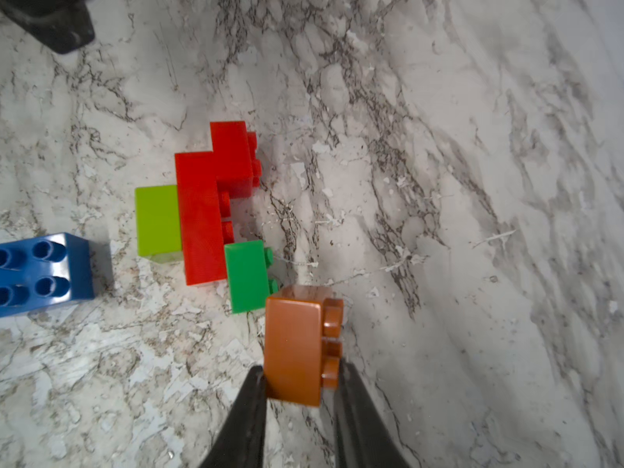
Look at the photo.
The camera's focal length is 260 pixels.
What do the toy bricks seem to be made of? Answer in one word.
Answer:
Plastic
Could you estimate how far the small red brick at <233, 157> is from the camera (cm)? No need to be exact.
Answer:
14 centimetres
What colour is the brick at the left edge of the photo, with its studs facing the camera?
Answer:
Dark blue
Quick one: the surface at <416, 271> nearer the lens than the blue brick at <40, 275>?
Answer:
no
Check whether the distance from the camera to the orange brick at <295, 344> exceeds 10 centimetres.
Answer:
no
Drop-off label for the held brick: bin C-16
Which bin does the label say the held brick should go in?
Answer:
The held brick should go in bin C-16.
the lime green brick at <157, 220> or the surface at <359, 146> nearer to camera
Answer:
the lime green brick at <157, 220>
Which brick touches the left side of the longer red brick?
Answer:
The lime-green brick is against the left side of the longer red brick.
